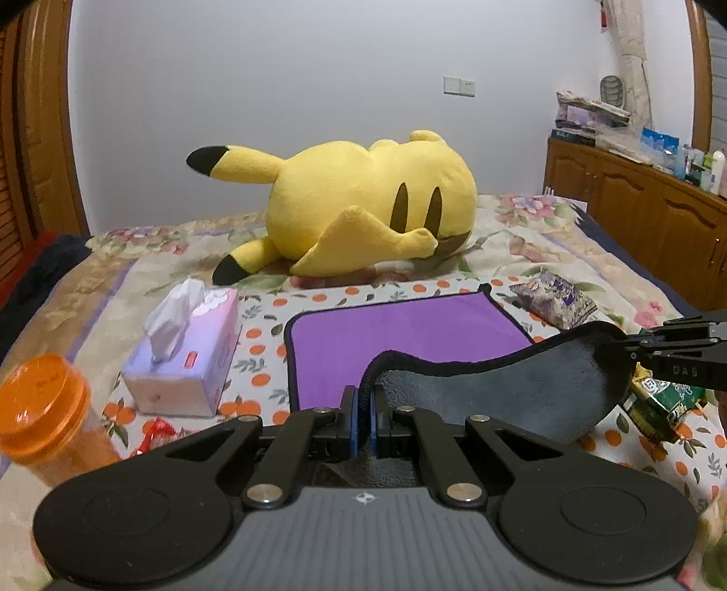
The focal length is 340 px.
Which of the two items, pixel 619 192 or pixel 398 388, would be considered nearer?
pixel 398 388

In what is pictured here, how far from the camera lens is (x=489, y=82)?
1.347 metres

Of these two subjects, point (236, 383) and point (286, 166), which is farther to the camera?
point (286, 166)

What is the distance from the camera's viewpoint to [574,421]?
226mm

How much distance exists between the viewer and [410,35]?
117.4 cm

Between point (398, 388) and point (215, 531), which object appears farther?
point (398, 388)

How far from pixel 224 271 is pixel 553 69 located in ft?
6.544

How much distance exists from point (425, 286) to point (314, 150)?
11.77 inches

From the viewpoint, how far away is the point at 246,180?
1.664 ft

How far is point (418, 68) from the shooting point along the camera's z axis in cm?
127.8

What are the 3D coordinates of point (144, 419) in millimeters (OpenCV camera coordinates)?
(-222, 105, 274)

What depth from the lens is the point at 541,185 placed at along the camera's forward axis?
1.714 metres

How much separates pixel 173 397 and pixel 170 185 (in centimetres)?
150.0

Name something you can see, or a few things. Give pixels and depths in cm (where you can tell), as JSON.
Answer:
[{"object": "towel", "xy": [409, 331], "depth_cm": 41.0}, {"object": "yellow plush", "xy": [364, 213], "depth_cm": 45.5}, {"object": "green bag", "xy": [659, 404]}]

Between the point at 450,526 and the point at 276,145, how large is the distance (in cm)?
161.4

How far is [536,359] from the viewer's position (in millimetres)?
231

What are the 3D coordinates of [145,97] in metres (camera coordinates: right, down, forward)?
(-1.031, -1.015, 1.074)

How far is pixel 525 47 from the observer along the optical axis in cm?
123.6
